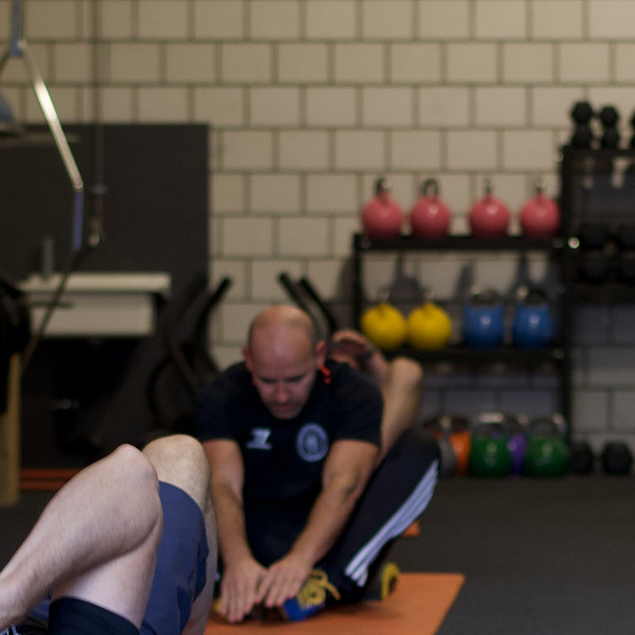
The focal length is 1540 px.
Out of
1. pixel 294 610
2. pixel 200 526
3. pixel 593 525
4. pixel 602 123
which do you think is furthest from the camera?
pixel 602 123

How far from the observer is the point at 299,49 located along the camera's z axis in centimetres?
802

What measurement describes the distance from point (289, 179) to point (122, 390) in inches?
55.1

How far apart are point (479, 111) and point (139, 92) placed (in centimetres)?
177

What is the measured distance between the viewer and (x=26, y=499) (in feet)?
22.7

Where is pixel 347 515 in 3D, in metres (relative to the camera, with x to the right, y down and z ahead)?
(0.08, 0.51, 3.99)

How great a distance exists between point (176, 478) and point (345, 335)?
2.58 m

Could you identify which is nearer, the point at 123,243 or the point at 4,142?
the point at 4,142

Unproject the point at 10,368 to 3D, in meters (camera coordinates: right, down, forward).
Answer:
(-1.31, 0.22, 6.58)

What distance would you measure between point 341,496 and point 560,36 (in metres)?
4.67

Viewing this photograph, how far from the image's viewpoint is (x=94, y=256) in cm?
792

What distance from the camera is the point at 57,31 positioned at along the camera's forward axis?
797 centimetres

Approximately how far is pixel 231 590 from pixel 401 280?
4455 millimetres

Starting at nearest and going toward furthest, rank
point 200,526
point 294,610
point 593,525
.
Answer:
point 200,526 → point 294,610 → point 593,525

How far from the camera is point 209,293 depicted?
803 centimetres

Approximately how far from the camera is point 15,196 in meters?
7.90

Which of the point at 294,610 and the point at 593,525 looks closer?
the point at 294,610

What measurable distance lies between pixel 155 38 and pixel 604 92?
2349 millimetres

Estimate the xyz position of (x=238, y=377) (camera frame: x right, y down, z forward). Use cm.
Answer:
(-21, 16, 412)

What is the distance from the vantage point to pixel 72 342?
25.6ft

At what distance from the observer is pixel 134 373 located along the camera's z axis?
7.82m

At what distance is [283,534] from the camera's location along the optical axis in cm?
415

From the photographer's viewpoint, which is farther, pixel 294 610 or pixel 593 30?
pixel 593 30
